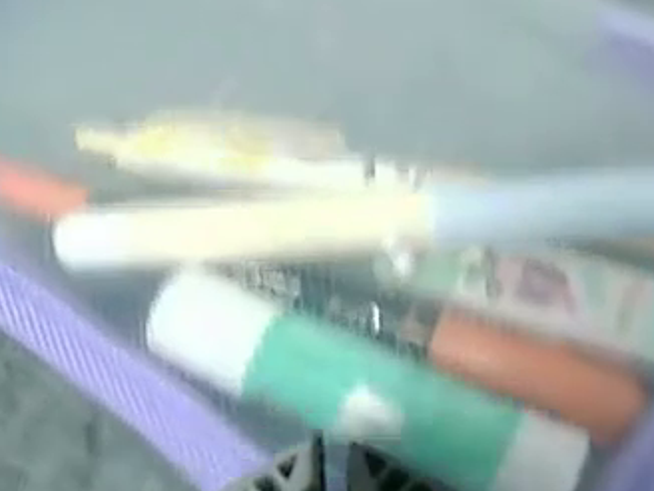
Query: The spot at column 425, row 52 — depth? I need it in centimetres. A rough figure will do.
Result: That's 21 centimetres.
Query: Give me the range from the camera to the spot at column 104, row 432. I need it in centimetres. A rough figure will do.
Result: Approximately 18 centimetres.
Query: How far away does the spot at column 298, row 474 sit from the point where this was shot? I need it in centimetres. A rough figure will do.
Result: Somewhere near 12 centimetres.
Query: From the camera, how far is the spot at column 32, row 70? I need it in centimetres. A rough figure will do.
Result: It's about 22 centimetres away.
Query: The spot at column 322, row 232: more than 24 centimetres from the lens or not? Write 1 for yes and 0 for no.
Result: 0
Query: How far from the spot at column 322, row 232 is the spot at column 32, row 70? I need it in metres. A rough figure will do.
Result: It comes to 0.08 metres.
